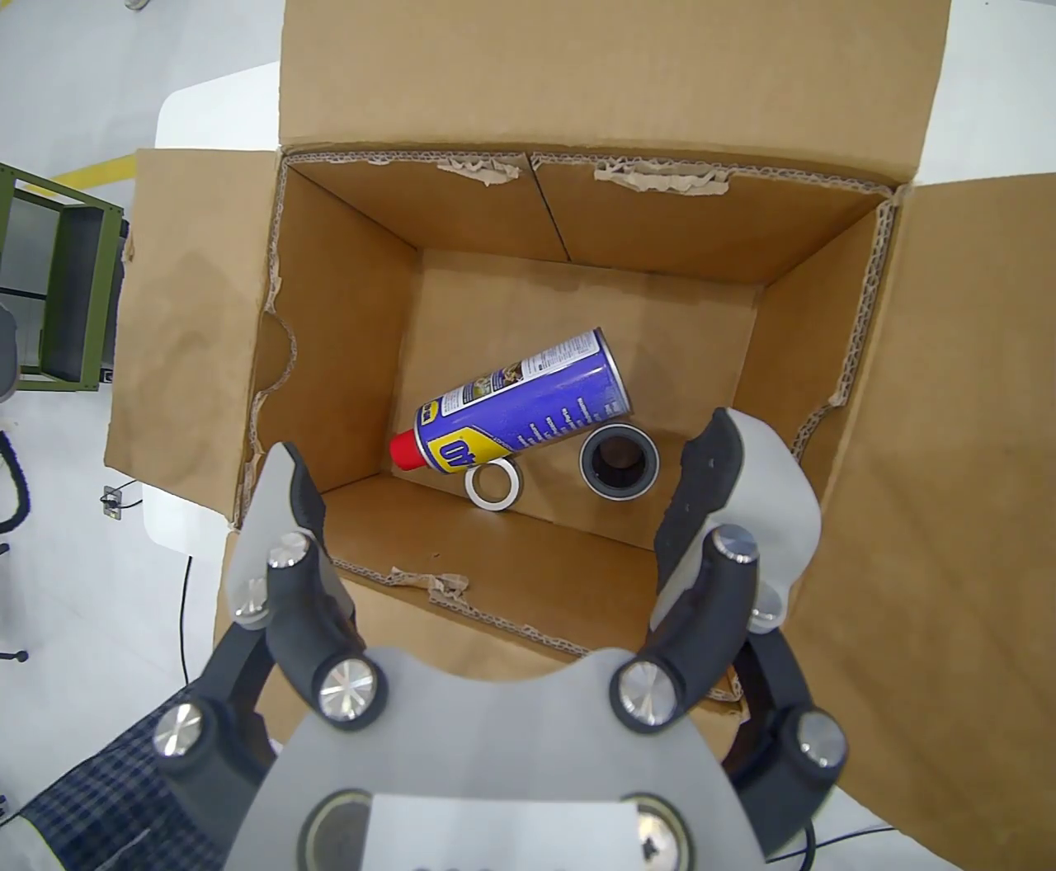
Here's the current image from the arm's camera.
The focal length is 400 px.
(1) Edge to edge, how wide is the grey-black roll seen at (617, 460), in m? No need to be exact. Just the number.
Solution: 0.05
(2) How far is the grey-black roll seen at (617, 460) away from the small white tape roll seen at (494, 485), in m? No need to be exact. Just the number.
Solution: 0.12
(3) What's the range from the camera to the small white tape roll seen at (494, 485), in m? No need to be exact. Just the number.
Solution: 0.36
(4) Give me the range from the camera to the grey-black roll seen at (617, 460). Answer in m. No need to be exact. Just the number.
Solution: 0.28
